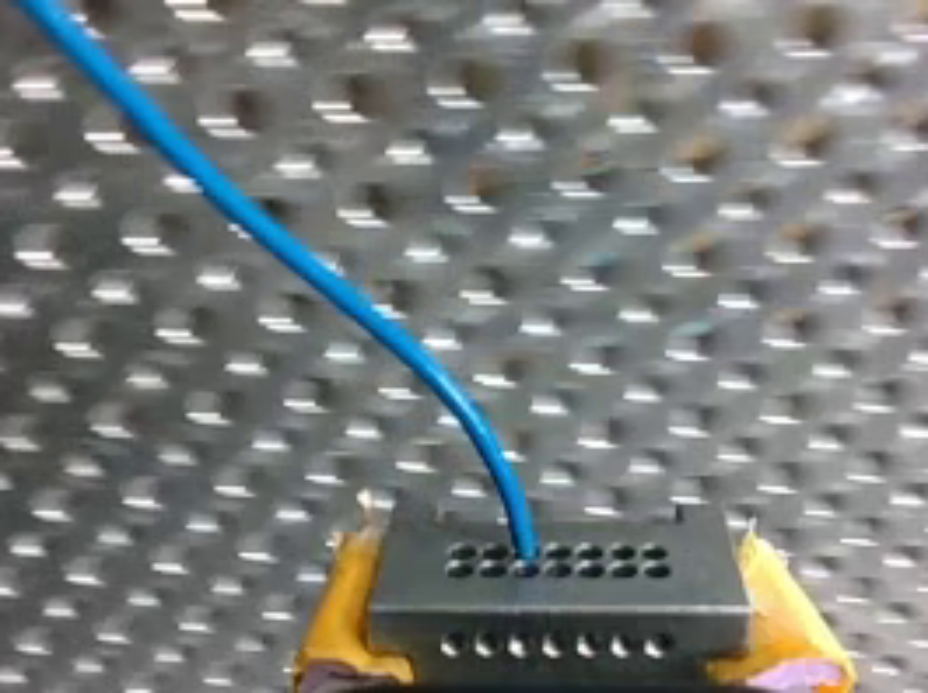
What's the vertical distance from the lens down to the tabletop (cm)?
about 18.5 cm
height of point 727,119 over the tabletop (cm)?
about 0.0 cm
